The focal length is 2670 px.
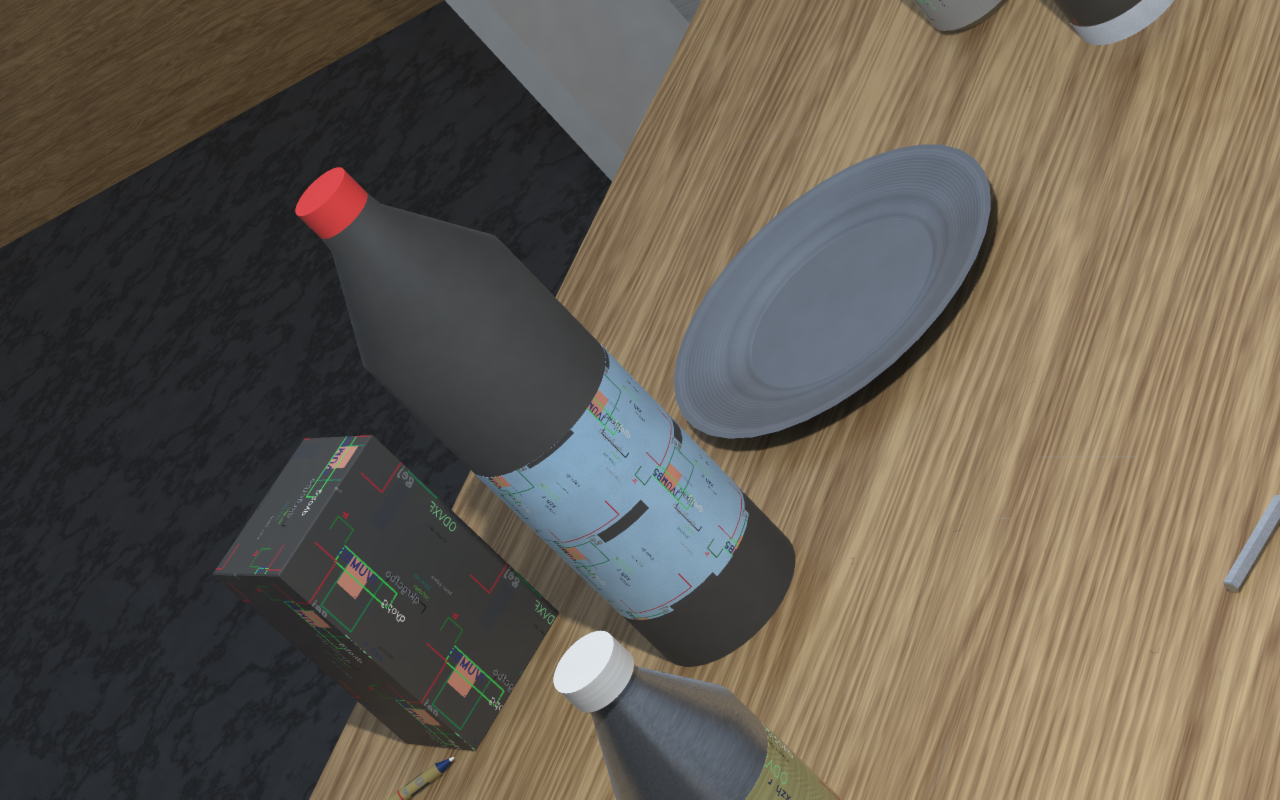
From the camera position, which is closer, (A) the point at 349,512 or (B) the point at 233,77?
(A) the point at 349,512

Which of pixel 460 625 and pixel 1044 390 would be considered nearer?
pixel 1044 390

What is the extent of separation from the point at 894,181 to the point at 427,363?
1.291 feet

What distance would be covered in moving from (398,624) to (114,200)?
410.4 cm

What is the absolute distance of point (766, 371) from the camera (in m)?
1.488

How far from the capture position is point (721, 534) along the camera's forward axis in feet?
4.311

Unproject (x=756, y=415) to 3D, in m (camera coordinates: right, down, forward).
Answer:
(0.063, 0.008, 1.447)

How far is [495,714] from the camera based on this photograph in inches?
56.58

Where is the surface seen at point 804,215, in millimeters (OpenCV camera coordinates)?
(96, -108, 1559)

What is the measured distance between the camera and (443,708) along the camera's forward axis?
141.6 cm

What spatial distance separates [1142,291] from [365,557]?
16.51 inches

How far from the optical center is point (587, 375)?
4.156 ft

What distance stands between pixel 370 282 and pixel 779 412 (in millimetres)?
292

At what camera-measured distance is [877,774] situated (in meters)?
1.200

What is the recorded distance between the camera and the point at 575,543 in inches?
51.13

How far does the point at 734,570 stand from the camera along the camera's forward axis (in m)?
1.320

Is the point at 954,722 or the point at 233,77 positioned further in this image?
the point at 233,77
